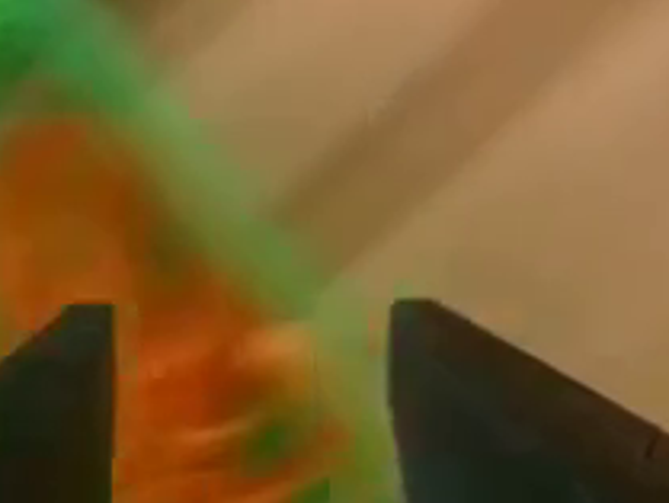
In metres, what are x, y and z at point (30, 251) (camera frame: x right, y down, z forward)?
(-0.066, 0.000, 0.218)

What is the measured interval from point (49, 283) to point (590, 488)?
16.5 centimetres

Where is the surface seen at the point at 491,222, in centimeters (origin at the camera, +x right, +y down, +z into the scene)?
(2.9, -0.6, 20.5)

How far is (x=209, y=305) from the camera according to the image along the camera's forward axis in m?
0.21

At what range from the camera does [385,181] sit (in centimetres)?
21.0

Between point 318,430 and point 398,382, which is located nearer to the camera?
point 398,382

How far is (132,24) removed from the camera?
22.3 cm

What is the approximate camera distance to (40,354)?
0.289ft

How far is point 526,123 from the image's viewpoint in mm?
205

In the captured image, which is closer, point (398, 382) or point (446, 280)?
point (398, 382)

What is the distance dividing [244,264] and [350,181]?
2.9cm

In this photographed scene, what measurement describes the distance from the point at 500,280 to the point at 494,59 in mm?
43

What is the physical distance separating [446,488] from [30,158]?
0.499 feet

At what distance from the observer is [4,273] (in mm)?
220

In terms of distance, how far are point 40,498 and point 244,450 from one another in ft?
0.46

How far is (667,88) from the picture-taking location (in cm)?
20.0

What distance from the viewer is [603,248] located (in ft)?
0.66

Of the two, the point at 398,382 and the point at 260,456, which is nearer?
the point at 398,382

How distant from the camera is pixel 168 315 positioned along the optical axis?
209mm

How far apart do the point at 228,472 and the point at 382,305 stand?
0.04 metres

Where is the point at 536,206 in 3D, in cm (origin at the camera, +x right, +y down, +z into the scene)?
(3.7, -0.9, 20.4)
